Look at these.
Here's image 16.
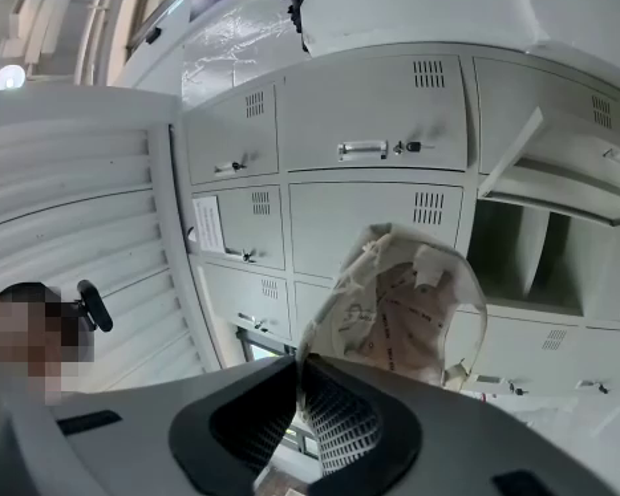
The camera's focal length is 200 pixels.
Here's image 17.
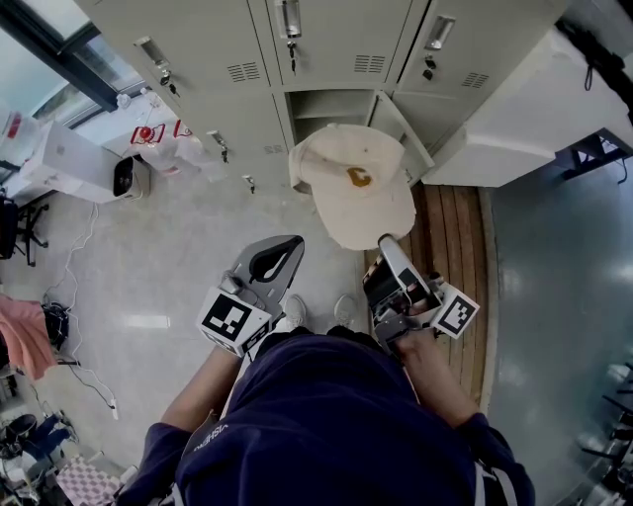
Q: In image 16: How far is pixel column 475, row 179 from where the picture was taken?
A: About 0.34 m.
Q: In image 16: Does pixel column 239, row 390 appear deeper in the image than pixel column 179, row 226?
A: No.
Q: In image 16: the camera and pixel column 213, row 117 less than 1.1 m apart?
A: Yes.
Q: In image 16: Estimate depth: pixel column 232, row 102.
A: About 0.52 m.
